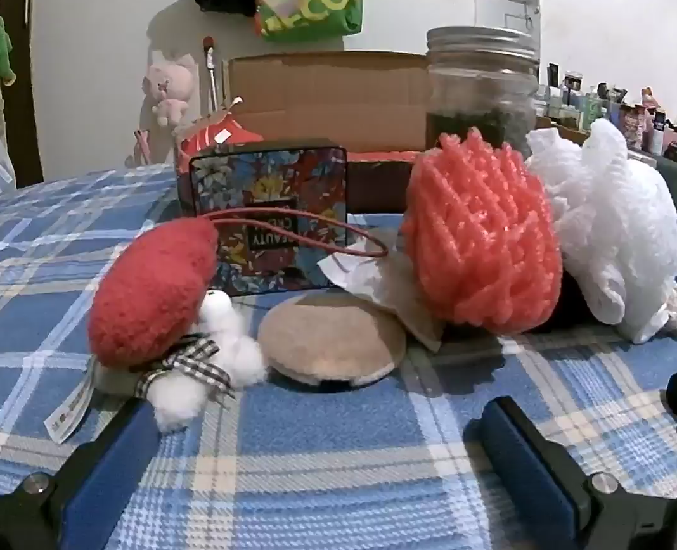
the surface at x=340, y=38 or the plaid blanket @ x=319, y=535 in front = the plaid blanket @ x=319, y=535
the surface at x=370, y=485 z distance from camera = 8.9cm
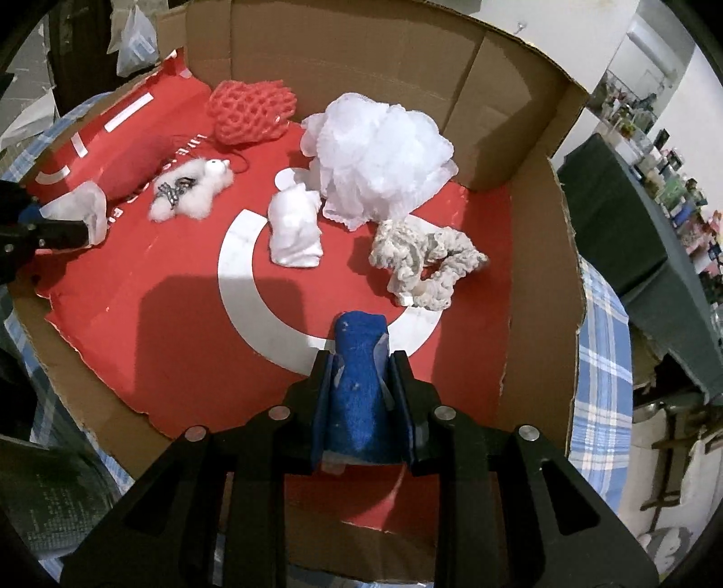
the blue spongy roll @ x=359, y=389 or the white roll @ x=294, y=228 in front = the blue spongy roll
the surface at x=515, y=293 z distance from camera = 13.2cm
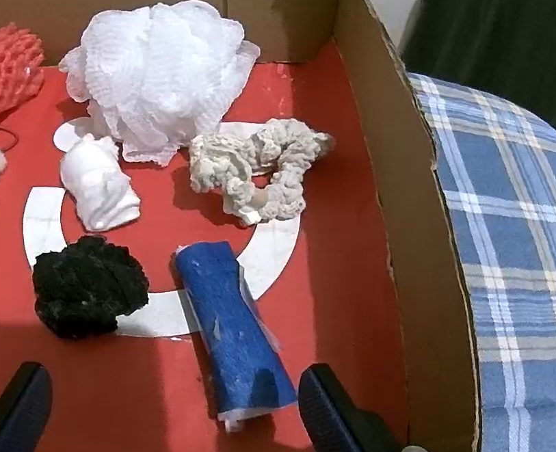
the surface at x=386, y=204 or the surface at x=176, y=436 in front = the surface at x=176, y=436
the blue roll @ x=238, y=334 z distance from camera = 14.7cm
